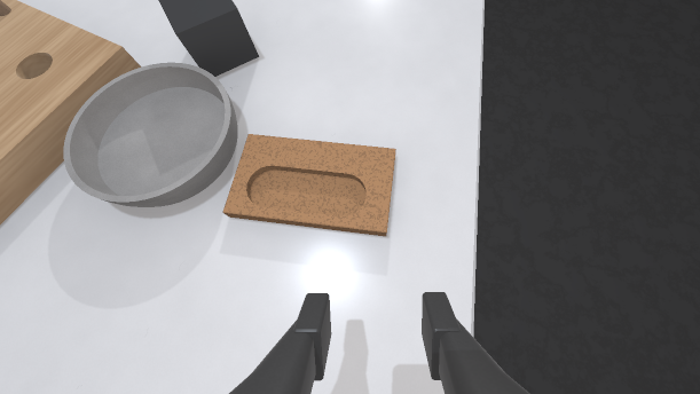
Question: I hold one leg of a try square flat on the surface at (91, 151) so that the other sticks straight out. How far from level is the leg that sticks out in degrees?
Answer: 14 degrees.

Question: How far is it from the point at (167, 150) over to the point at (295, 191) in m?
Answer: 0.091 m.

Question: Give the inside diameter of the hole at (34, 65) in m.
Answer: 0.023 m.

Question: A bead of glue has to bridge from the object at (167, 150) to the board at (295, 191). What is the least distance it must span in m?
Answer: 0.007 m.

